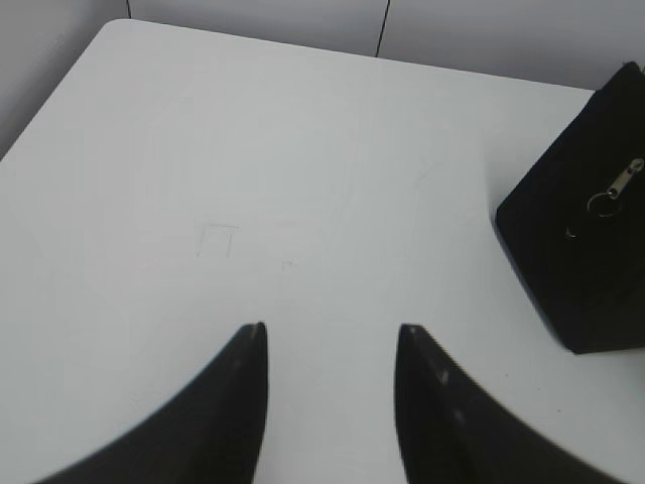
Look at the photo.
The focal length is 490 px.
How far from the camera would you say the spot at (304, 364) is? ~0.341 metres
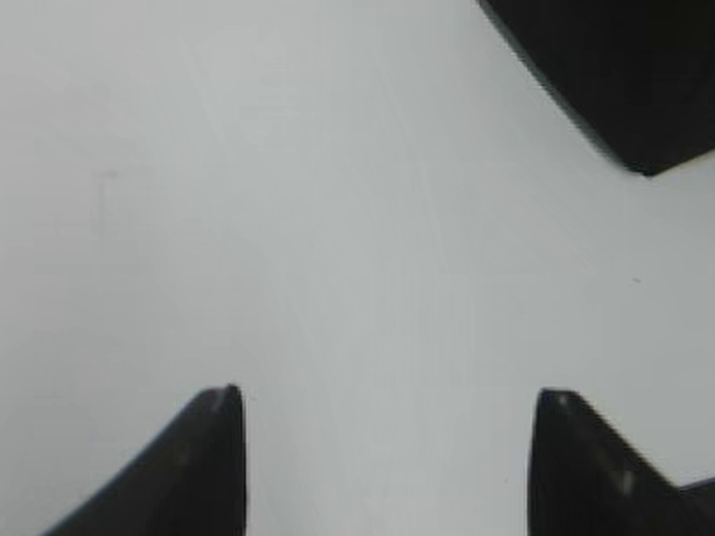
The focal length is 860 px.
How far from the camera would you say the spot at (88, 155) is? ~0.372 metres
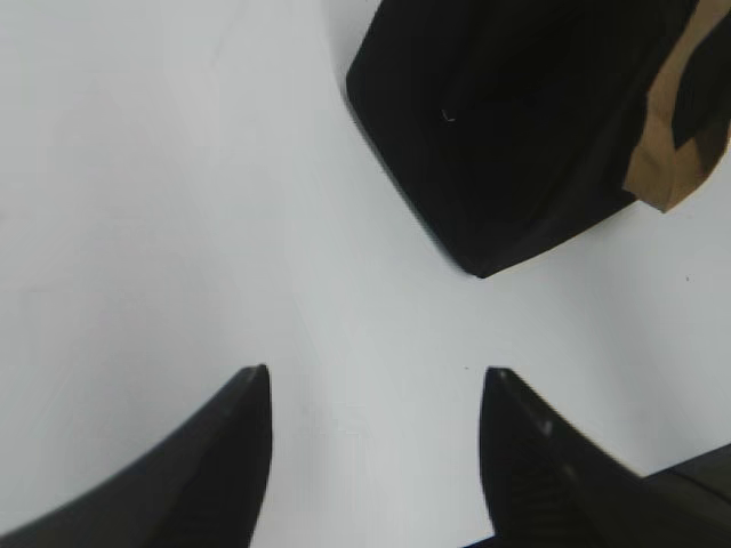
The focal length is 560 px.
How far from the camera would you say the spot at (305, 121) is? ~0.326 metres
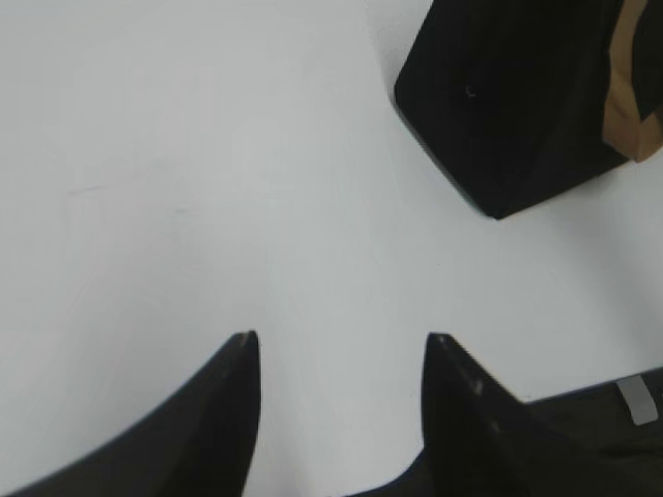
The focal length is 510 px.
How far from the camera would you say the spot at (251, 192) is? ~0.387 metres
